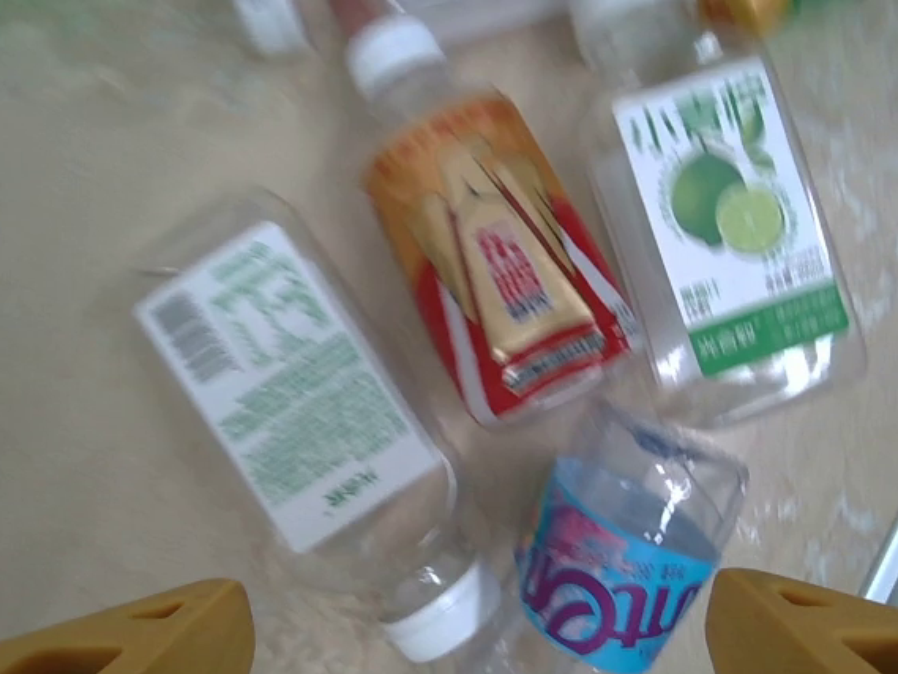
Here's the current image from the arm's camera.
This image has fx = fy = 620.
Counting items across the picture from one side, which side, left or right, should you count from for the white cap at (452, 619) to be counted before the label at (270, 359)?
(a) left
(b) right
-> b
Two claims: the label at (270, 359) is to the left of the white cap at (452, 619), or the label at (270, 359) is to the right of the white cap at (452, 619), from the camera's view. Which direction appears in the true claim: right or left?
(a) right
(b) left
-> b
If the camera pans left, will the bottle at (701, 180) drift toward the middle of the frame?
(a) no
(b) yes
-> a
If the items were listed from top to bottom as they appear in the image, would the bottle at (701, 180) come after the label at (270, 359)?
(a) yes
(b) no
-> b
